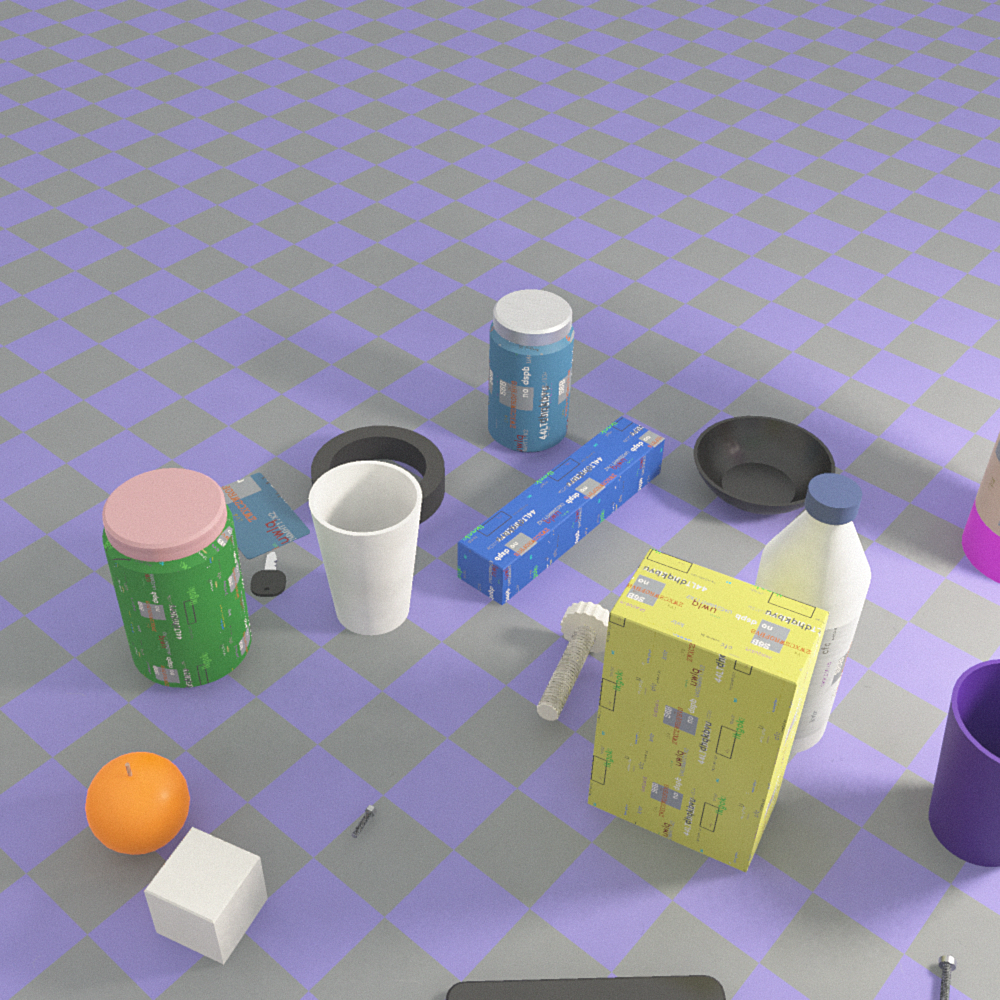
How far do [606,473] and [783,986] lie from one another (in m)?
0.403

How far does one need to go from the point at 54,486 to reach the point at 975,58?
1321mm

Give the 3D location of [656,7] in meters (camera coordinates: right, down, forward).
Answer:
(0.220, -0.693, 1.796)

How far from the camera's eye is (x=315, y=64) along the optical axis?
1626 millimetres

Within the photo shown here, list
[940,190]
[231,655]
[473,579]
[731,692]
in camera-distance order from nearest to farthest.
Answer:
[731,692], [231,655], [473,579], [940,190]

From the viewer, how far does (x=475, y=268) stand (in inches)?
49.92

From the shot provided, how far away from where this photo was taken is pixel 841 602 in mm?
739

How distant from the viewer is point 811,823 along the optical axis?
0.791 m

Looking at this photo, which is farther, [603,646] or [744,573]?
[744,573]

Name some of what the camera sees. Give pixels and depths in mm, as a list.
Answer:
- card [261, 516]: 989 mm
- jar [177, 576]: 786 mm

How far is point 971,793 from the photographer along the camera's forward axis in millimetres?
730

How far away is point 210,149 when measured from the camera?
1446mm

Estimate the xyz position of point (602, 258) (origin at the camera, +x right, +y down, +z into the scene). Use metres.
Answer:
(0.103, -0.244, 1.287)

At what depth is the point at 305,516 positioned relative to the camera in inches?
39.02

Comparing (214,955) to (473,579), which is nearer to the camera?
(214,955)

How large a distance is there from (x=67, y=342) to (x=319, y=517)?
453 mm

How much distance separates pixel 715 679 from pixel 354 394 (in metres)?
0.531

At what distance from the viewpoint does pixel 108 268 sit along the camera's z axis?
1253 millimetres
